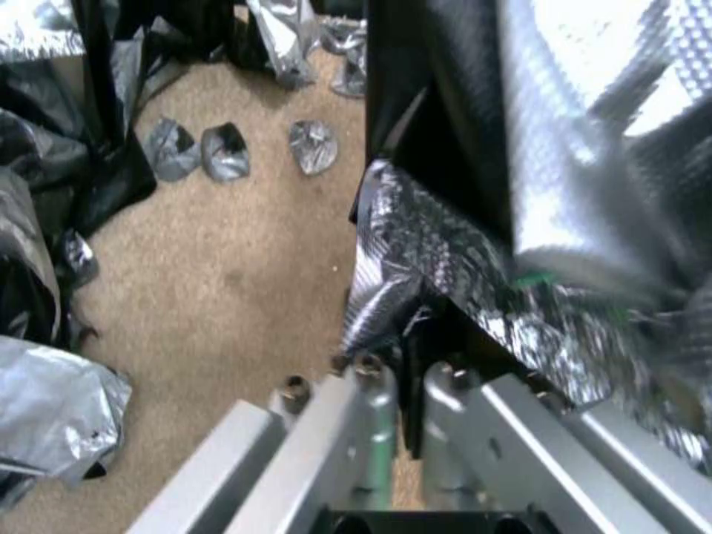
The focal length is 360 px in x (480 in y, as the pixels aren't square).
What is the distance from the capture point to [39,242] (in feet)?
0.871

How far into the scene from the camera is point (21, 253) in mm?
245

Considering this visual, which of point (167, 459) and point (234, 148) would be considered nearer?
point (167, 459)

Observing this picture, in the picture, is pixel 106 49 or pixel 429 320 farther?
pixel 106 49

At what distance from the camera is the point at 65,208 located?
0.315 meters

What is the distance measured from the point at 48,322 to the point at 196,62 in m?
0.268

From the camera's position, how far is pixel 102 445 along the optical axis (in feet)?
0.832

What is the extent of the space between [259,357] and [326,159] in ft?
0.571

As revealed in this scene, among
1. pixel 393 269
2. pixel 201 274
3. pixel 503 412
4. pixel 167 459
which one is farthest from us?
pixel 201 274

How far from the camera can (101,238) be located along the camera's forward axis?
0.332 meters

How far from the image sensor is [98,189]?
13.29 inches

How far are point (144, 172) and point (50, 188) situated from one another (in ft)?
0.247

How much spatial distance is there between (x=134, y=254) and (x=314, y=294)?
0.547 ft

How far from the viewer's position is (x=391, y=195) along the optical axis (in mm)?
122

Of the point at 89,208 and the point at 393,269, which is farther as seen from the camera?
the point at 89,208

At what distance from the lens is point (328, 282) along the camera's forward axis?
33.5 cm

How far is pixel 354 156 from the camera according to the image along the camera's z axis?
0.396 metres

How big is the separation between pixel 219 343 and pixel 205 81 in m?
0.245

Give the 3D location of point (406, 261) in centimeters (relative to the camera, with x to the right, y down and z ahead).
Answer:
(1.6, -0.1, 11.8)

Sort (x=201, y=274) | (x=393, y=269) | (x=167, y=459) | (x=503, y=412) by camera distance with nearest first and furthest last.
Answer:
(x=503, y=412), (x=393, y=269), (x=167, y=459), (x=201, y=274)

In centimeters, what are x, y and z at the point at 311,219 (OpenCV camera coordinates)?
(-4.4, -3.5, 36.0)

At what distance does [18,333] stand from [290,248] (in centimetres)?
19.9

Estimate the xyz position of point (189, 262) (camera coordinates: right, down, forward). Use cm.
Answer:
(-15.3, -0.4, 33.2)
